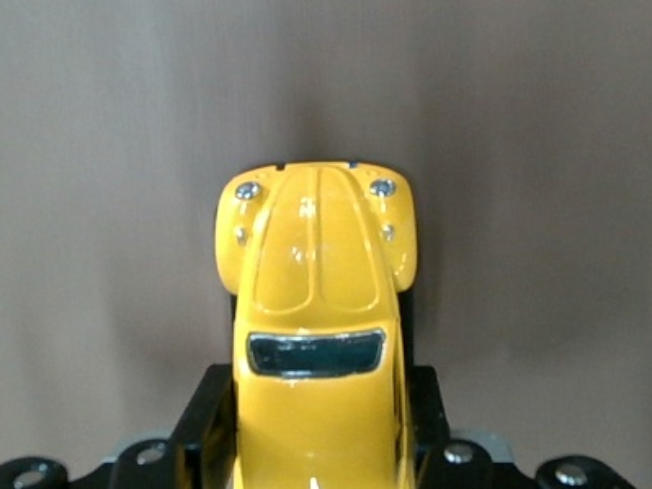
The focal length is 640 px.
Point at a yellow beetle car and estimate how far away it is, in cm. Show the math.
Pixel: (316, 237)
Edges: (234, 353), (402, 353)
Span in the image = 402 - 234 = 168 px
Physical span ≈ 3.7 cm
Distance = focal length × physical span / span in the image = 640 × 3.7 / 168 = 14.1 cm
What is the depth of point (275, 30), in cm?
15.7
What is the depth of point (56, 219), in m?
0.162
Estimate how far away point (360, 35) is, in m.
0.158
